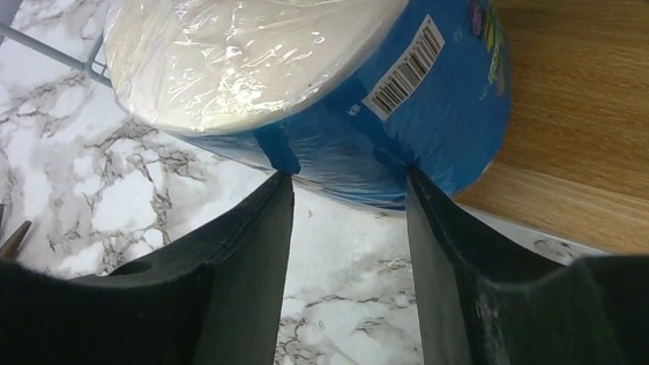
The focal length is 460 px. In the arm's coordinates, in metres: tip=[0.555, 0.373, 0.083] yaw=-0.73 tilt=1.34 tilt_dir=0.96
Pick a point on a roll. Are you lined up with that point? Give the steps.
Roll: at (303, 25)
Going straight down, the gripper lands at: (348, 181)
Offset right in the picture ≈ 0.019 m, ignoring height (the point only appears left of the landing spot because of the viewpoint)
Offset up in the picture ≈ 0.017 m
Picture right, in the arm's axes = (cos(yaw), sin(yaw)) = (cos(-0.73), sin(-0.73)) = (0.745, -0.667)
Picture up, in the arm's axes = (-sin(yaw), cos(yaw)) = (0.667, 0.745)
Move = offset right * picture right + offset up * picture up = 0.019 * (0.745, -0.667) + 0.017 * (0.667, 0.745) = (0.025, 0.000) m
Goal = tip + move = (0.555, 0.373) + (0.025, 0.000) = (0.580, 0.373) m
Distance to move = sqrt(0.025^2 + 0.000^2) = 0.025 m
Lined up (within 0.02 m)? 0.025 >= 0.02, so no
